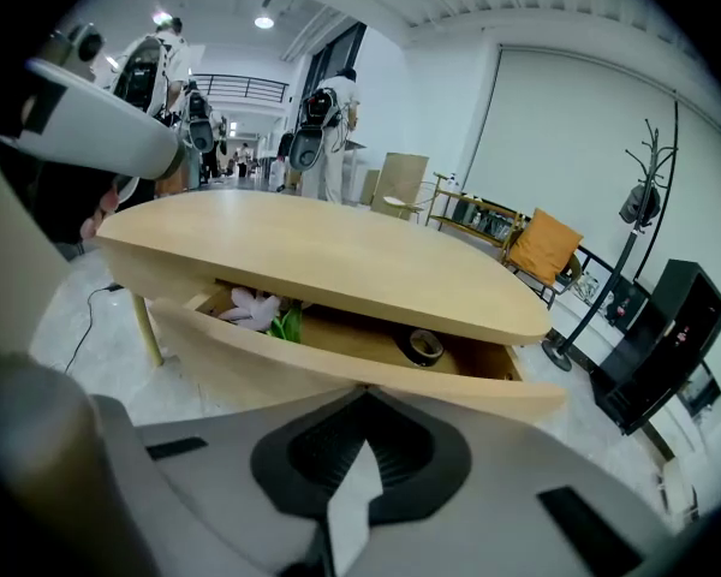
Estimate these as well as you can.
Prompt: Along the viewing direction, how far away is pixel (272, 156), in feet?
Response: 16.5 feet

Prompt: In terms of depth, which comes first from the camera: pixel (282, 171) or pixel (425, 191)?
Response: pixel (425, 191)

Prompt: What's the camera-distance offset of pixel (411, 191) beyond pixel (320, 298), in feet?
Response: 5.5 feet

